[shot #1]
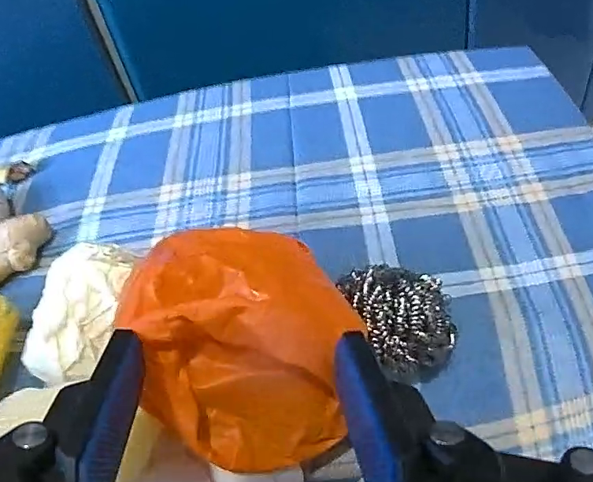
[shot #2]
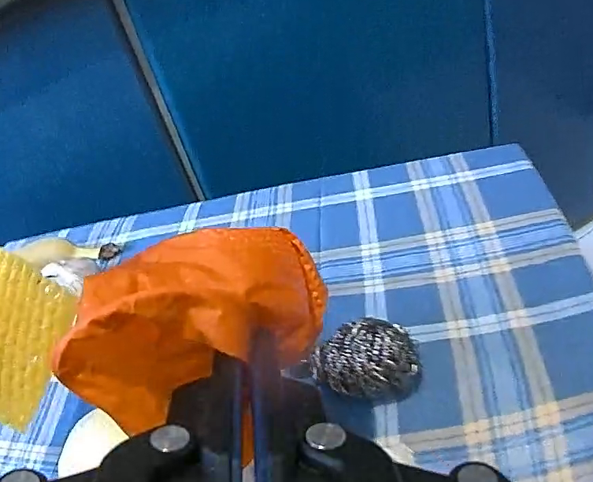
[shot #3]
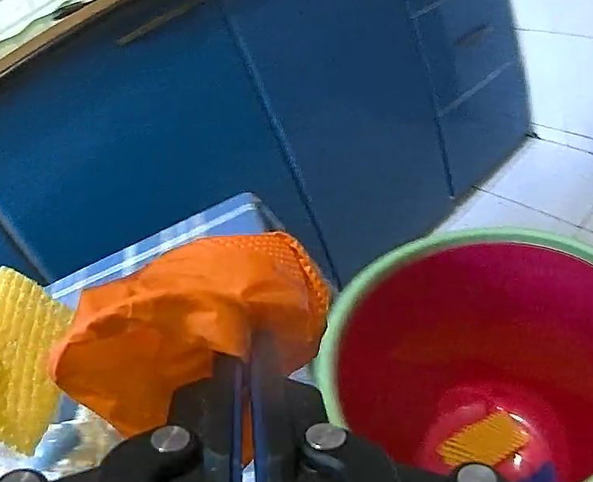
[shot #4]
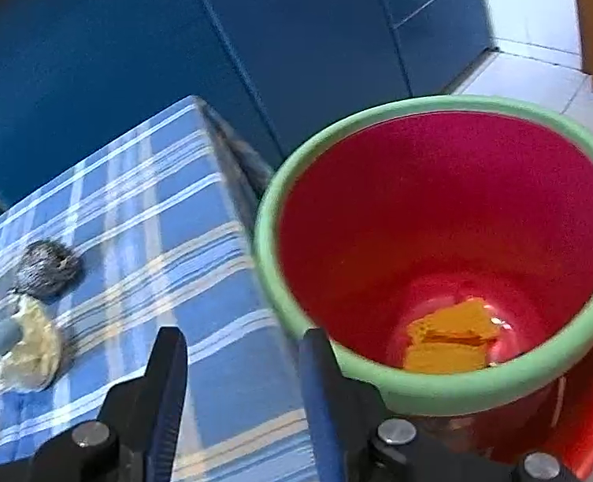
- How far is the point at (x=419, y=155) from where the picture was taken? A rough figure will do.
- About 0.40 meters.
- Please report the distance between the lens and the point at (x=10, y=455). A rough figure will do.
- About 0.25 meters.
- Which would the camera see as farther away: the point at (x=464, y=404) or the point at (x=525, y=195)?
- The point at (x=525, y=195).
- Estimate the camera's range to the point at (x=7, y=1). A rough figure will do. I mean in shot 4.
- About 0.54 meters.
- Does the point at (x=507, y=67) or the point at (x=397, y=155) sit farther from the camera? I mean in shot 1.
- The point at (x=507, y=67).
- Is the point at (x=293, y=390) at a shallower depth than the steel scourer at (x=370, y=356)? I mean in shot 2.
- Yes.
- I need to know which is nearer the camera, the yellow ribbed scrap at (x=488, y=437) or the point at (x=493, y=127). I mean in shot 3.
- The yellow ribbed scrap at (x=488, y=437).
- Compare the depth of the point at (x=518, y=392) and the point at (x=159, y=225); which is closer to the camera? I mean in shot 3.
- The point at (x=518, y=392).
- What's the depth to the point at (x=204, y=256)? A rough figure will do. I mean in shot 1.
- About 0.14 meters.
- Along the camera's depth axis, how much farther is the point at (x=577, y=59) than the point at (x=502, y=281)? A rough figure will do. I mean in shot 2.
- About 0.41 meters.
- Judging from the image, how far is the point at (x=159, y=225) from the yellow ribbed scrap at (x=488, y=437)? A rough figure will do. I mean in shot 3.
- About 0.59 meters.
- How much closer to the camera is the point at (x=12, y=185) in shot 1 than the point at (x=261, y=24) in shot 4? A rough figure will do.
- 0.52 meters.
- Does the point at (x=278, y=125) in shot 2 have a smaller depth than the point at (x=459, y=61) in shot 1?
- No.
